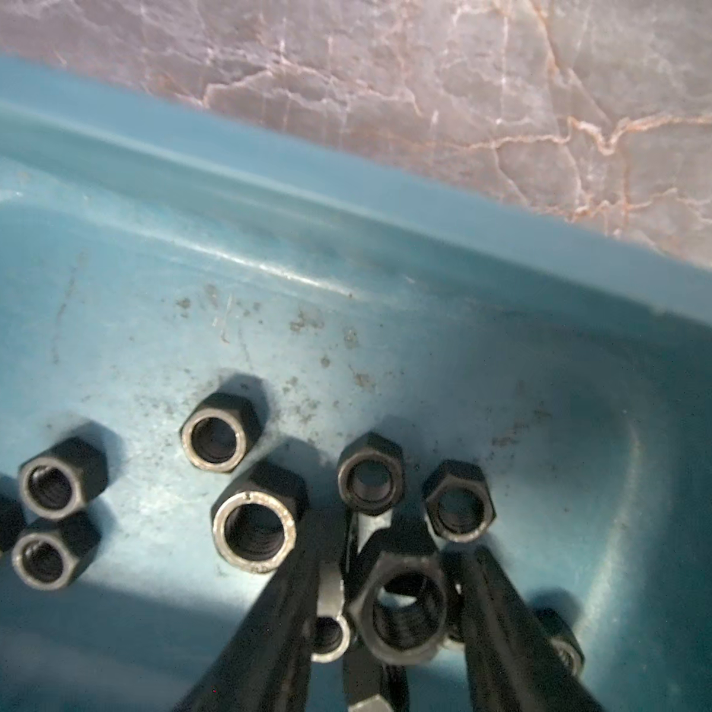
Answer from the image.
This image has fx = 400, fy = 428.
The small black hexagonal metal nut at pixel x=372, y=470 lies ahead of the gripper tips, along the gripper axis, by 0.9 inches.
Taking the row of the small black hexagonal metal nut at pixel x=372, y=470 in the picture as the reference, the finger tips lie below it.
